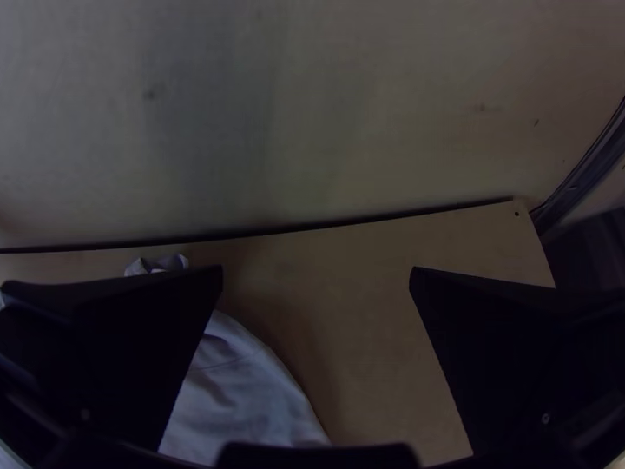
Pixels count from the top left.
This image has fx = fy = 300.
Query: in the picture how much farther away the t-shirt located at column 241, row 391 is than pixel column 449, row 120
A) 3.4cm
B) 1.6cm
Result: A
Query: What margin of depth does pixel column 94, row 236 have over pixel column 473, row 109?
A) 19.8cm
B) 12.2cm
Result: B
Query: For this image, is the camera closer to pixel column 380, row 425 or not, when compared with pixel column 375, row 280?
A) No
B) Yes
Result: B
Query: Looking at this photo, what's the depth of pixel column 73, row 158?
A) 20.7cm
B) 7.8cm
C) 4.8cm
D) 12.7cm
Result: A
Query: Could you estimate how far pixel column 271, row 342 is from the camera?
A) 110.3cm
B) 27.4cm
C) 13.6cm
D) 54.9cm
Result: B
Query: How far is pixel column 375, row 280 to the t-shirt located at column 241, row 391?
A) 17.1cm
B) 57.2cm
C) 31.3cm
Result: A
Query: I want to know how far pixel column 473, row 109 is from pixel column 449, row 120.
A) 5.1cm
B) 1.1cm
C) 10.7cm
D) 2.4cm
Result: D
